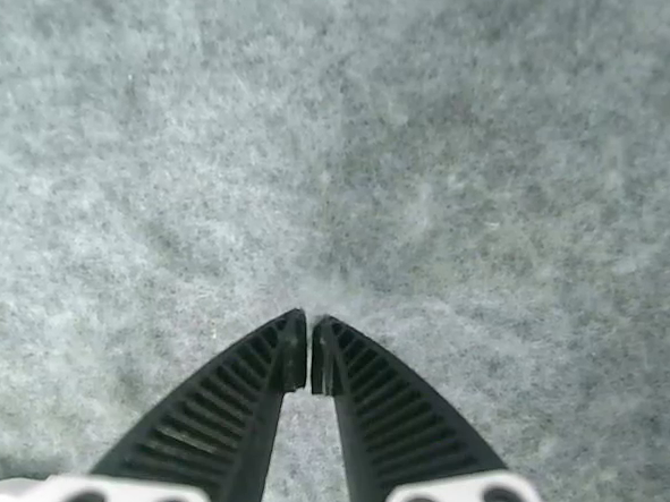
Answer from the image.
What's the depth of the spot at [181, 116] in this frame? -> 130 millimeters
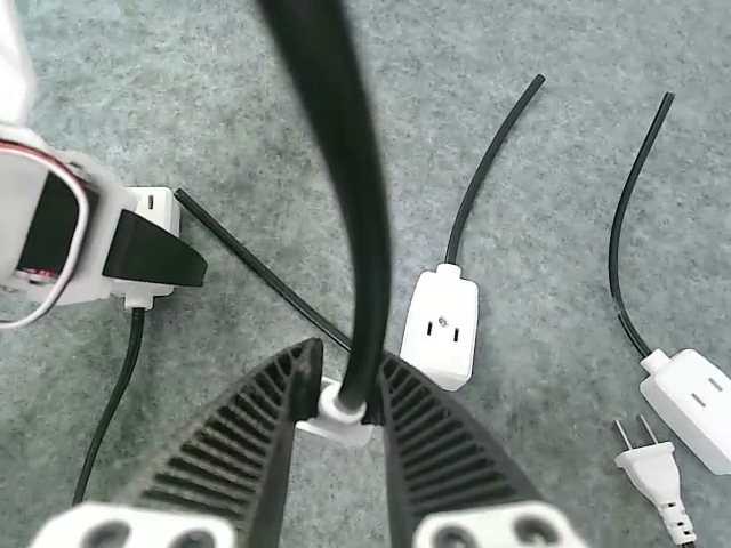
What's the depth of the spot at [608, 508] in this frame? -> 228 millimeters
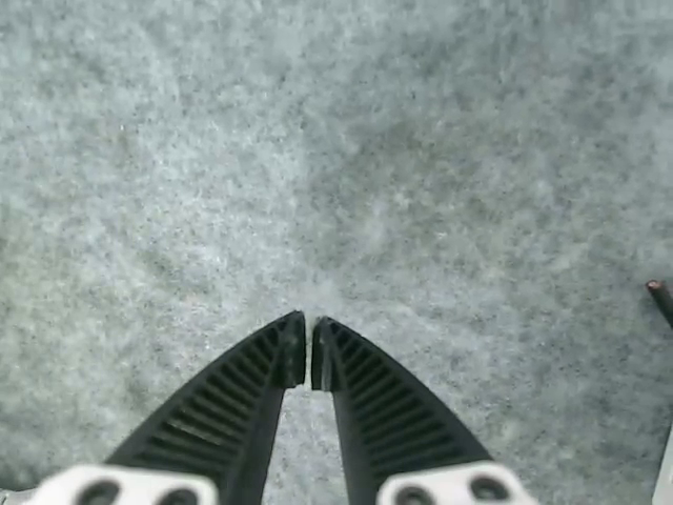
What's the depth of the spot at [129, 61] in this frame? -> 135 millimeters
